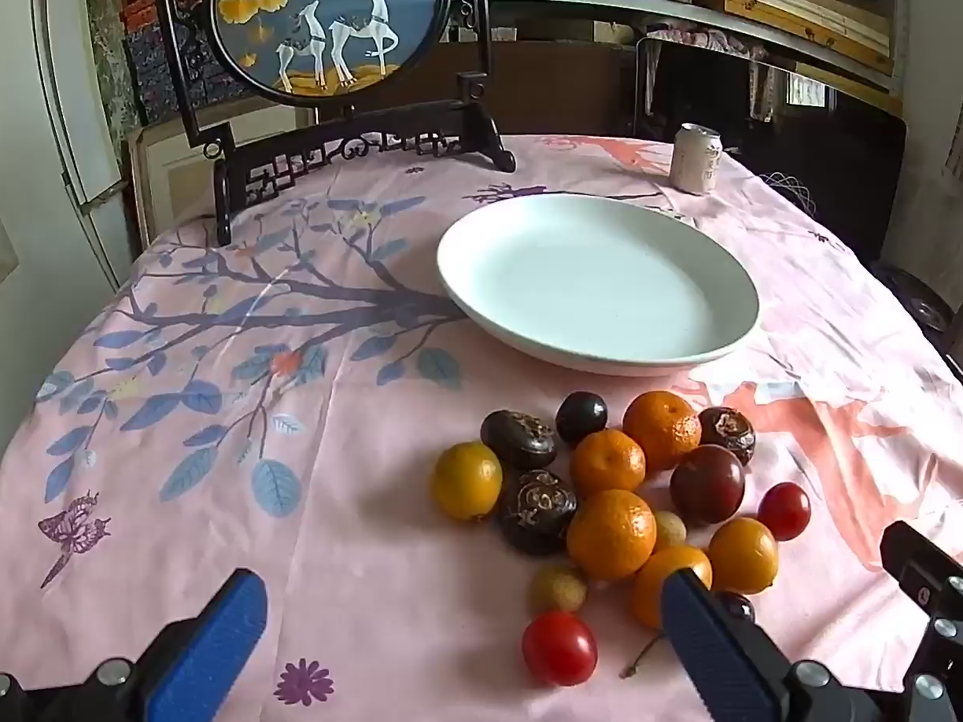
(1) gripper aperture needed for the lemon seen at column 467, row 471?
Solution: Best guess: 3.3 centimeters.
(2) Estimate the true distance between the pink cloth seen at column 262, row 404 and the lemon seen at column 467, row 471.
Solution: About 15.8 centimeters.
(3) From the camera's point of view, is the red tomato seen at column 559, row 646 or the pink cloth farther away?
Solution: The pink cloth, it's more distant.
